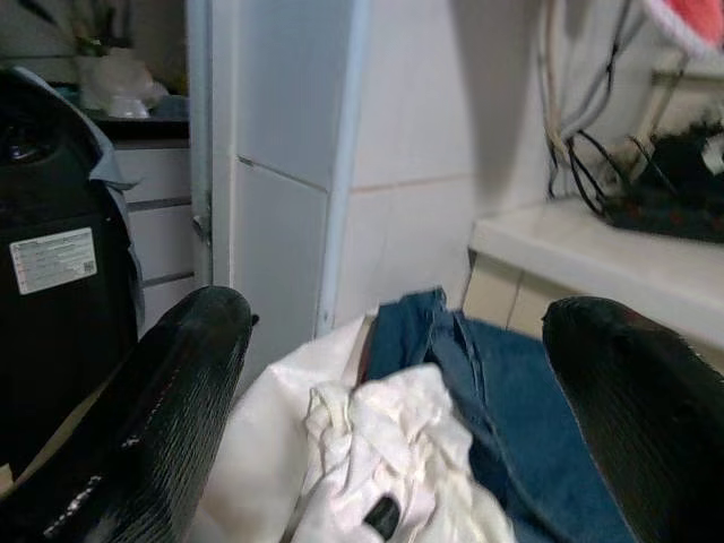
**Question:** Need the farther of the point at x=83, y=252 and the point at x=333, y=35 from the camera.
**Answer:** The point at x=83, y=252.

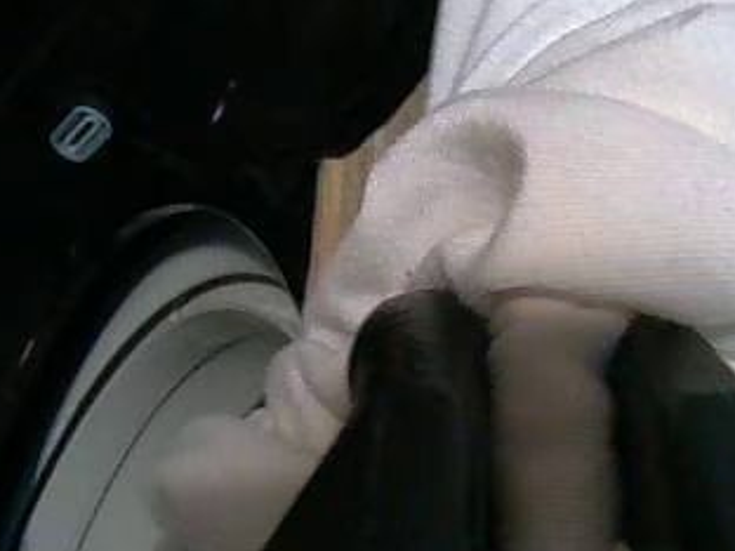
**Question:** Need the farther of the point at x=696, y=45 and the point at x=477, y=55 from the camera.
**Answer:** The point at x=477, y=55.

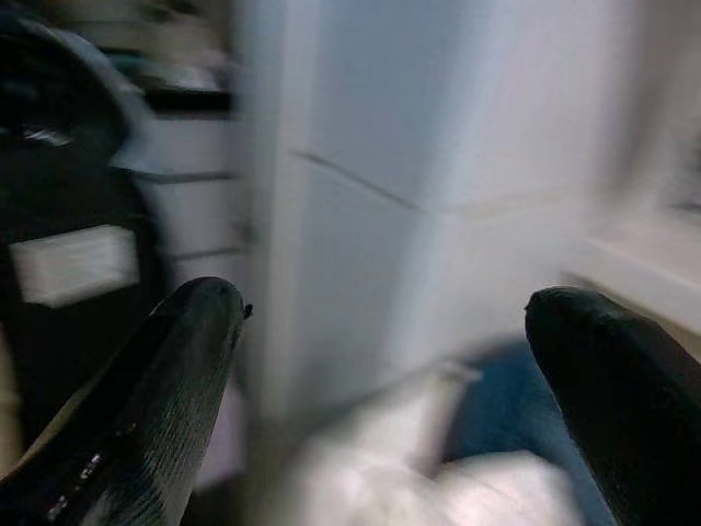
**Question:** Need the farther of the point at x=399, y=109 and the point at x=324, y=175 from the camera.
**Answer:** The point at x=324, y=175.

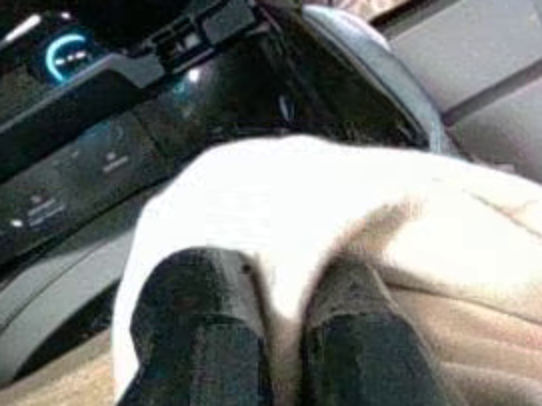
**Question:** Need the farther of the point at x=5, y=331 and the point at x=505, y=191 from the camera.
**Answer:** The point at x=5, y=331.

